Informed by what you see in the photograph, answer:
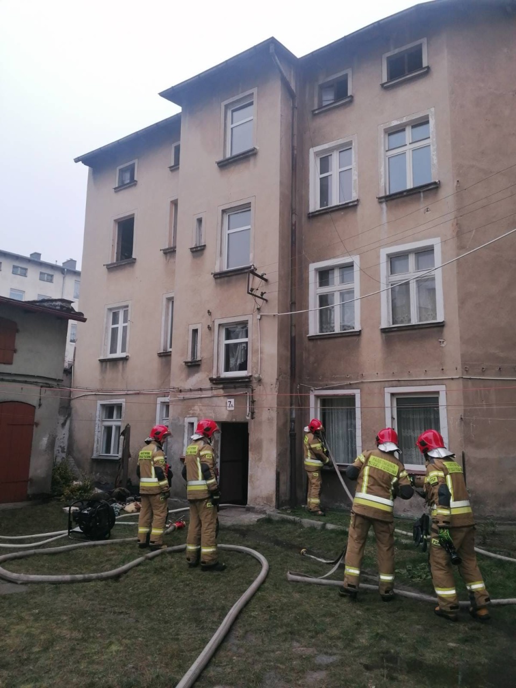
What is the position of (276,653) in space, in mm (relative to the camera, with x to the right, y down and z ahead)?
(164, 2813, 4641)

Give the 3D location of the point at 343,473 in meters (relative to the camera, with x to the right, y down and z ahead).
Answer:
(1.95, 2.97, 11.68)

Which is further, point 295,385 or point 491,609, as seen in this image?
point 295,385

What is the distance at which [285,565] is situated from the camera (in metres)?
7.43

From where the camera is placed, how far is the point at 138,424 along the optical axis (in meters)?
15.9

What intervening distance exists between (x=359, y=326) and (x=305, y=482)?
13.0 ft

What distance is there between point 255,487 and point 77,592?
603cm

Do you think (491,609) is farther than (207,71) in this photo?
No

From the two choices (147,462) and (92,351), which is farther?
(92,351)

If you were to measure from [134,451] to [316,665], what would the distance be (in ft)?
40.0

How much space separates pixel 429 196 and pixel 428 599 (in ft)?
27.6

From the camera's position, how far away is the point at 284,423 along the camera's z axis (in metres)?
12.1

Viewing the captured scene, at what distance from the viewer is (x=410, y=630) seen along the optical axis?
5.11m

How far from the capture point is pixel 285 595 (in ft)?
20.0

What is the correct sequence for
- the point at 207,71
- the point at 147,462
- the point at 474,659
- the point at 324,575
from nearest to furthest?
the point at 474,659 → the point at 324,575 → the point at 147,462 → the point at 207,71

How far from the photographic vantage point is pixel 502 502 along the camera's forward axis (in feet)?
32.1

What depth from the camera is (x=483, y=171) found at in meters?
10.9

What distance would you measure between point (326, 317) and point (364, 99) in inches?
215

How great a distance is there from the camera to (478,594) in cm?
536

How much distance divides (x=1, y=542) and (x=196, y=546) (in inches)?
155

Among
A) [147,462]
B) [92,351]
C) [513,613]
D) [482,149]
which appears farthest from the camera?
[92,351]

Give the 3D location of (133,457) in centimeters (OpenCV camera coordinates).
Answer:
(-385, 348, 1572)

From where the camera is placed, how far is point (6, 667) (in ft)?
14.1
